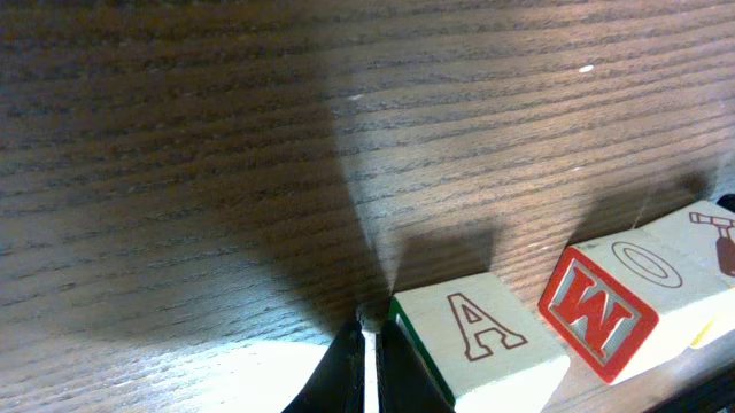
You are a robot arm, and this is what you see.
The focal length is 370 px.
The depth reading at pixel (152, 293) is 7cm.
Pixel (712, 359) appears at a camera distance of 29cm.
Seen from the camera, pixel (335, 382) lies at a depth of 6cm.
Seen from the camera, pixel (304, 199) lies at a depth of 7cm.
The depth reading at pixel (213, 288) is 7cm.
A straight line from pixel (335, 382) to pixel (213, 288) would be 3cm long.
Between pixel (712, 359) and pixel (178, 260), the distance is 40cm.
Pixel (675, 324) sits 9cm from the camera.
